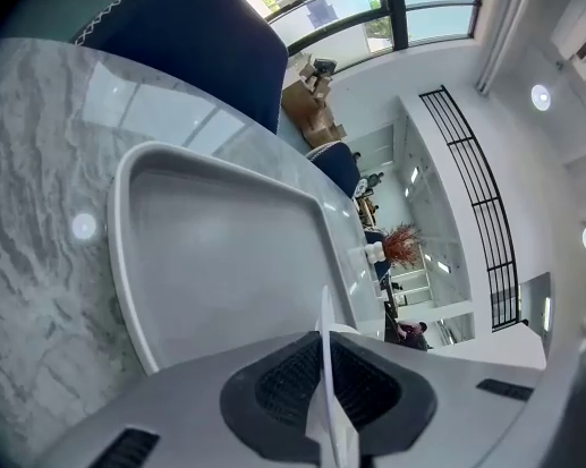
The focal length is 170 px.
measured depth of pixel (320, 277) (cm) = 25.6
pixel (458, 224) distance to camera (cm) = 251.6
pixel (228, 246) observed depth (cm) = 14.8
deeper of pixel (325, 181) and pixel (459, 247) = pixel (459, 247)
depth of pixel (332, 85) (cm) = 278.3
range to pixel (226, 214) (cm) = 15.7
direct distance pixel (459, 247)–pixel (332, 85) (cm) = 426.2
